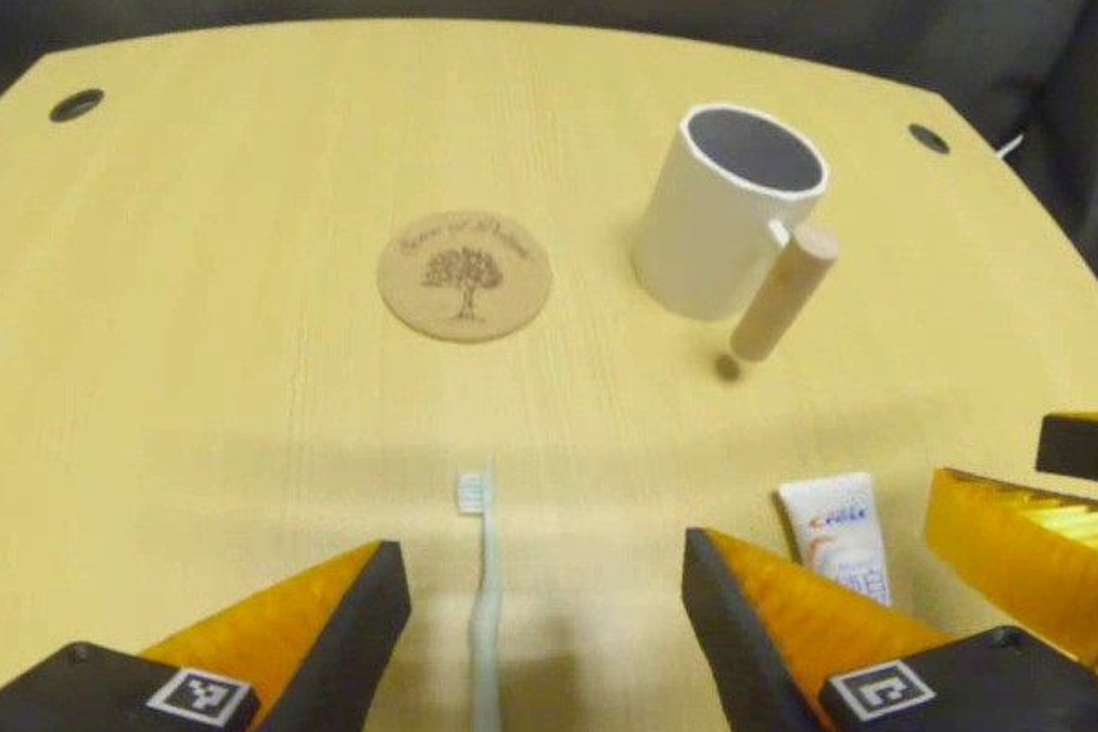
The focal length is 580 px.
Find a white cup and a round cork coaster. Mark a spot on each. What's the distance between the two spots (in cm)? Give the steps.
White cup: at (703, 194), depth ~ 27.0 cm
Round cork coaster: at (460, 277), depth ~ 31.1 cm
Offset across the image ~ 12.9 cm
Depth offset = 31.1 - 27.0 = 4.1 cm
Distance = sqrt(offset across the image**2 + depth offset**2) = sqrt(12.9**2 + 4.1**2) = 13.5 cm
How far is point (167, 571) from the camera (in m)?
0.18
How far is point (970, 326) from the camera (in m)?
0.36
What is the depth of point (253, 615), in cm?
9.4
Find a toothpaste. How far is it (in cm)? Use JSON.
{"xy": [833, 509], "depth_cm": 23.6}
